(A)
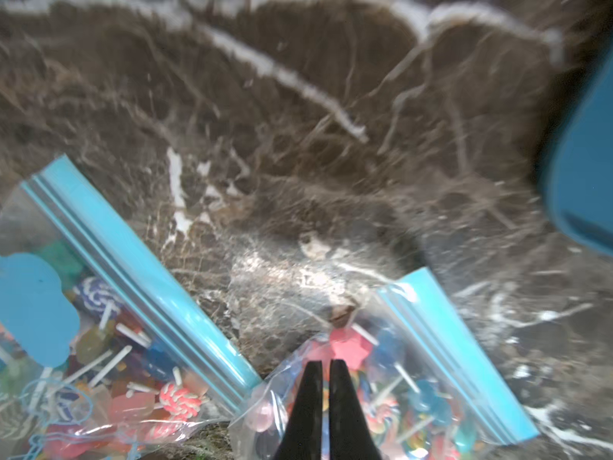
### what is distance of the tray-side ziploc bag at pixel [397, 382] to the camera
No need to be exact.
The depth is 14cm.

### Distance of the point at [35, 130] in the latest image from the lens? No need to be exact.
Approximately 13cm.

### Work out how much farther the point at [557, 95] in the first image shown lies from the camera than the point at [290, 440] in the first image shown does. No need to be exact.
Close to 4cm.

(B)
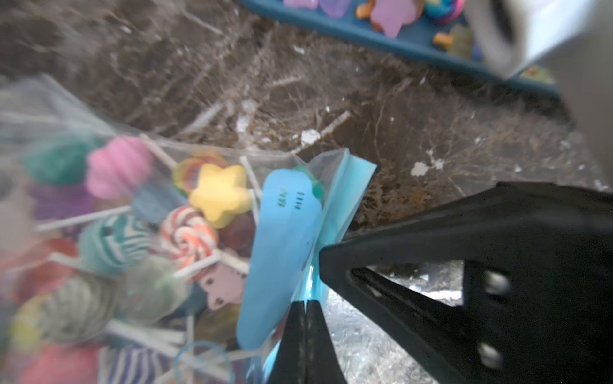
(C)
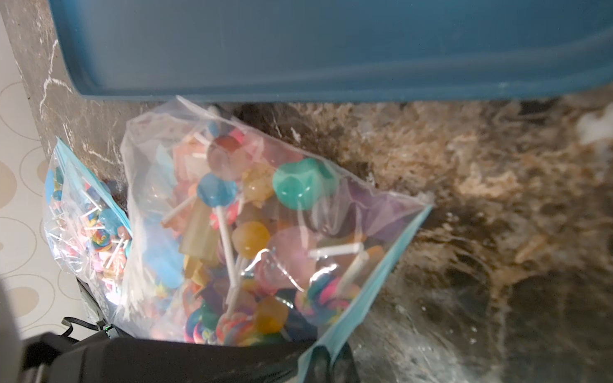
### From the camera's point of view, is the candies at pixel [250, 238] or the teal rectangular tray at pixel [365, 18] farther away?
Probably the candies.

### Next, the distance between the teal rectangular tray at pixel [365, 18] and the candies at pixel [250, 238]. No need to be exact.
The distance is about 8cm.

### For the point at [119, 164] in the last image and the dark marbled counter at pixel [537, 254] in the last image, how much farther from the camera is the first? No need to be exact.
Around 21cm deeper.

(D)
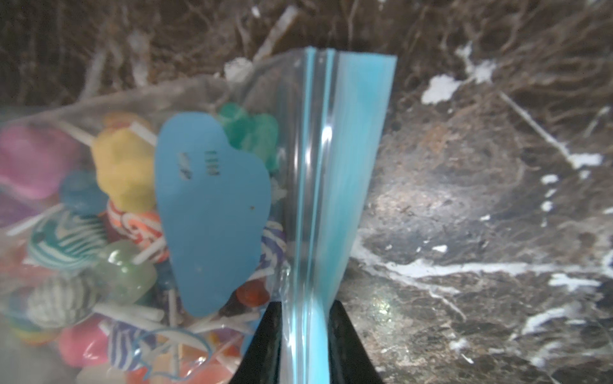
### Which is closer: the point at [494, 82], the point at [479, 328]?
That would be the point at [494, 82].

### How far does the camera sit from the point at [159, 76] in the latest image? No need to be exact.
7cm from the camera.

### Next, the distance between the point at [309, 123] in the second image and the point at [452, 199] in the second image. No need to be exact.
Somewhere around 9cm.

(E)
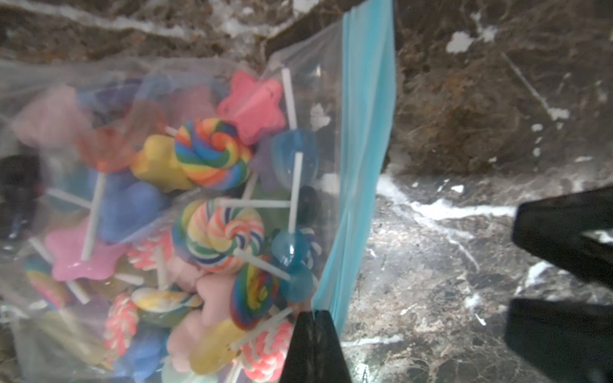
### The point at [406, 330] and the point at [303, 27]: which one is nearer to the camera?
The point at [303, 27] is closer to the camera.

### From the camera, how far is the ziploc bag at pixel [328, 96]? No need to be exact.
10cm or so.

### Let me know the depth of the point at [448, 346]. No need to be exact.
Roughly 13cm.

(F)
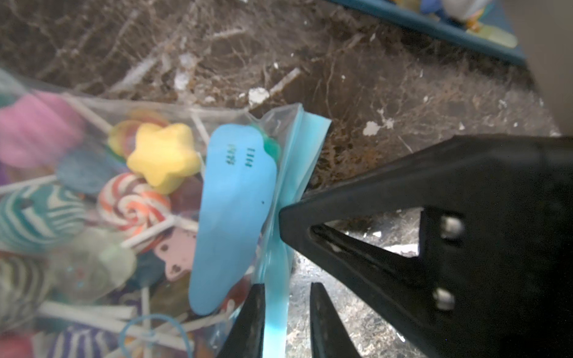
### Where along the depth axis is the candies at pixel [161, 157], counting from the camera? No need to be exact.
8cm, roughly.

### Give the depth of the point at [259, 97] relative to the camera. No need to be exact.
It's 10cm away.

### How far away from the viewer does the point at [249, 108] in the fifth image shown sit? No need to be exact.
I'd say 9cm.

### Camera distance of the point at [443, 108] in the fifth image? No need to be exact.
The camera is 10cm from the point at [443, 108] in the fifth image.

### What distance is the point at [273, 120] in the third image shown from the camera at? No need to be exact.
The depth is 12cm.

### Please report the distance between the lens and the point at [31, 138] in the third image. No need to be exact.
Roughly 58cm from the viewpoint.

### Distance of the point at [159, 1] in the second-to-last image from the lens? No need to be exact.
Depth: 9cm.

